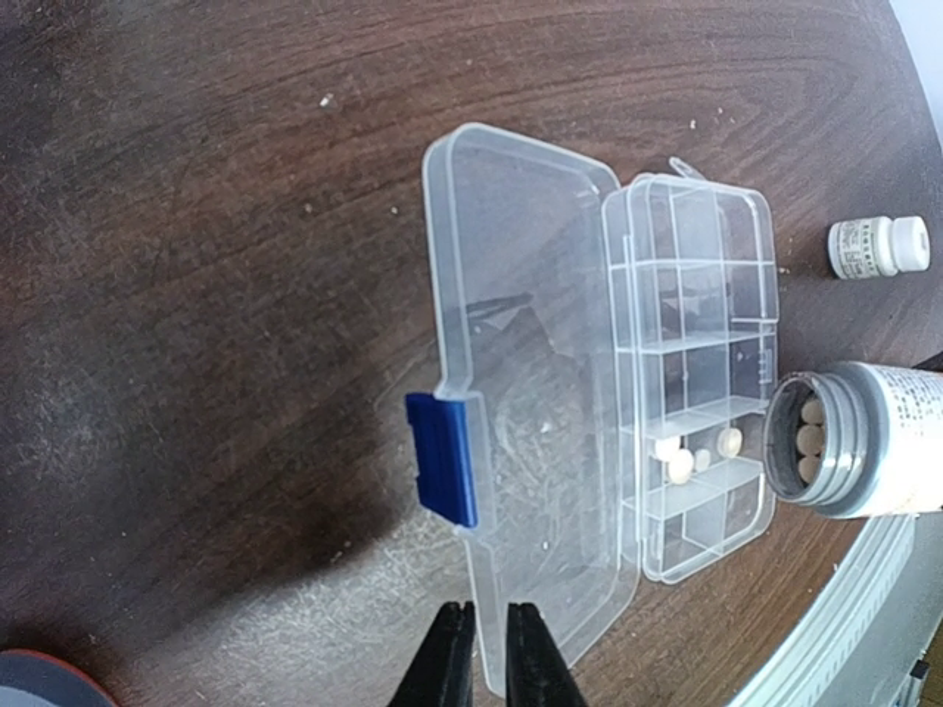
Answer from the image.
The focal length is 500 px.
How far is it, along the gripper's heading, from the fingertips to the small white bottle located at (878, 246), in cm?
Approx. 12 cm.
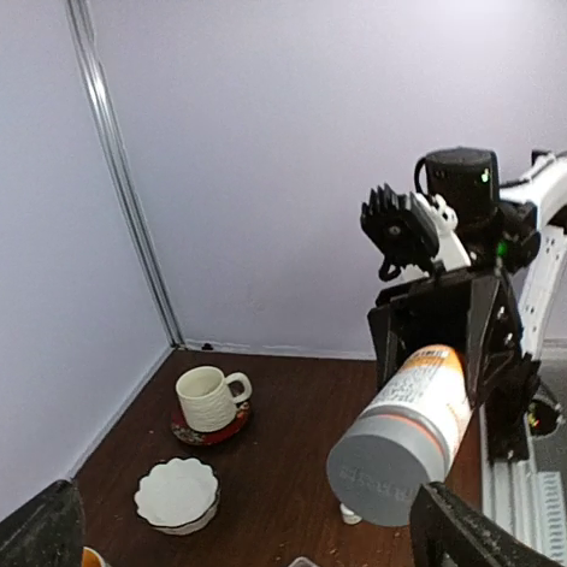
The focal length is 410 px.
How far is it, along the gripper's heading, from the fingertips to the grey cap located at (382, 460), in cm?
Approx. 5 cm.
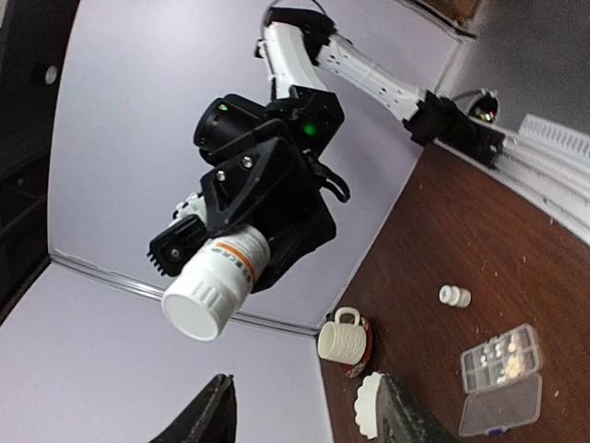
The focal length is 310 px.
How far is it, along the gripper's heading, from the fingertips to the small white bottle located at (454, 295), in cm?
Approx. 30 cm.
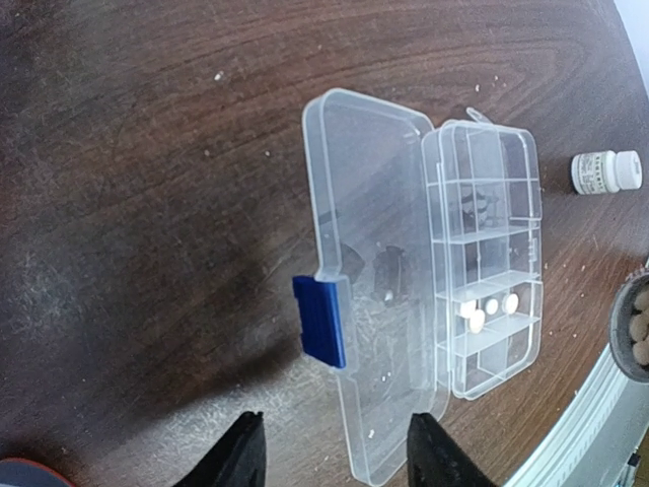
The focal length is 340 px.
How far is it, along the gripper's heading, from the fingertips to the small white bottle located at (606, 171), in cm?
Approx. 12 cm.
